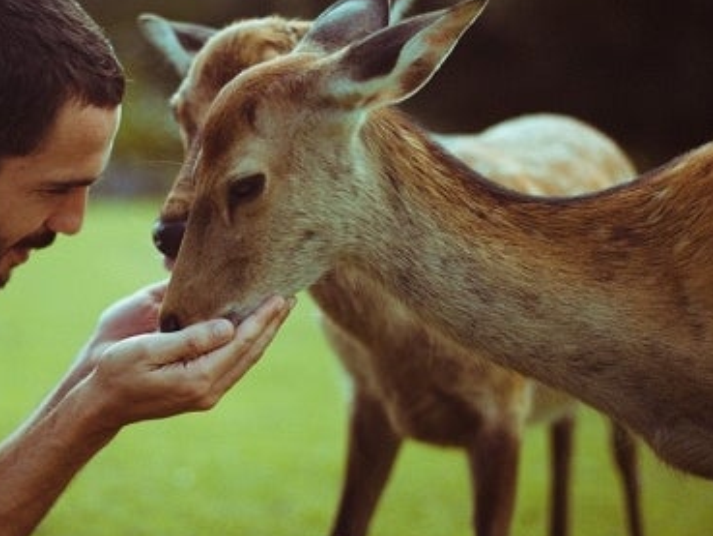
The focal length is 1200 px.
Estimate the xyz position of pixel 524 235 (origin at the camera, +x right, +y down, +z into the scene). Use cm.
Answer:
(40, -8, 291)

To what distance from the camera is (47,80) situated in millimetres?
2322

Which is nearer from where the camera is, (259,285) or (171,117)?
(259,285)

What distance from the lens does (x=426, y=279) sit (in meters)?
2.89

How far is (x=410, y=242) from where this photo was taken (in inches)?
114

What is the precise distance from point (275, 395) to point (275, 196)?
16.0 ft

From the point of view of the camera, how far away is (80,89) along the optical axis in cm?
238

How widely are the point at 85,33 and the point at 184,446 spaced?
159 inches

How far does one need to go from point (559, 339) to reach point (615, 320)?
134 millimetres

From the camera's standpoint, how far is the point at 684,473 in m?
2.92

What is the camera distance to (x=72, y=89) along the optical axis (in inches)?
93.0

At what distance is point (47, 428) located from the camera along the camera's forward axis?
2180 millimetres

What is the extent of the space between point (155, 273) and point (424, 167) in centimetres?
817

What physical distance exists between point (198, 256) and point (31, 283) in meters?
7.69

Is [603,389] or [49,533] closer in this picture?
[603,389]

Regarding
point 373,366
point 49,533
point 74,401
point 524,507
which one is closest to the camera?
point 74,401

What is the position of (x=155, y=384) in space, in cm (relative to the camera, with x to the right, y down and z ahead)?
(-38, 22, 222)

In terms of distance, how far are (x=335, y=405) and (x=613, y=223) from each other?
473cm

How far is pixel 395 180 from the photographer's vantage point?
2.94 meters

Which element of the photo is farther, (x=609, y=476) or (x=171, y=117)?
(x=609, y=476)

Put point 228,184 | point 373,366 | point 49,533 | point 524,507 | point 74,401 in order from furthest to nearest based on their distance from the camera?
point 524,507 → point 49,533 → point 373,366 → point 228,184 → point 74,401

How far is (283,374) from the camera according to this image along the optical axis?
8214mm

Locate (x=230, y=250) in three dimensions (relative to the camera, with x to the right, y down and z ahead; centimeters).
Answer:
(-29, -4, 277)
